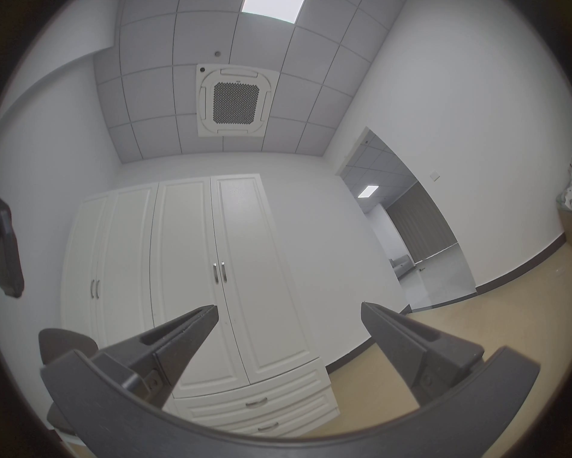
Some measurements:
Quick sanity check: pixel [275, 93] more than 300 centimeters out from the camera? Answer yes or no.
no
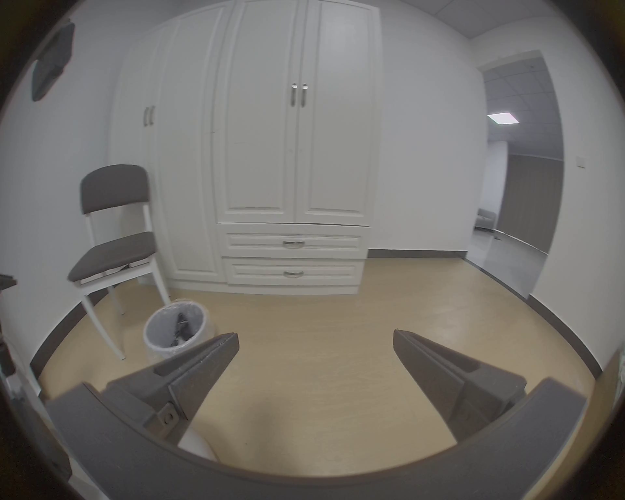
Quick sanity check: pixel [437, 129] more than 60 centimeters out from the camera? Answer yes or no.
yes
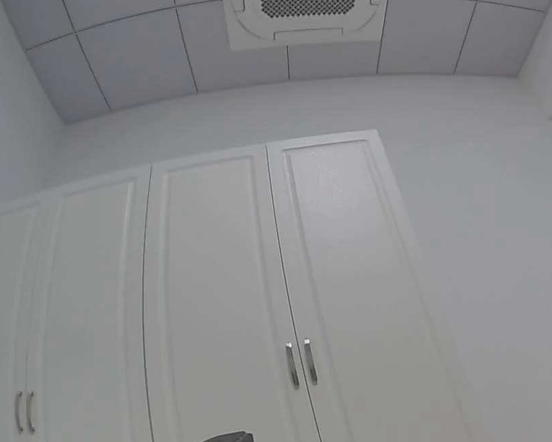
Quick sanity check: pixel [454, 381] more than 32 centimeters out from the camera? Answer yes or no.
yes
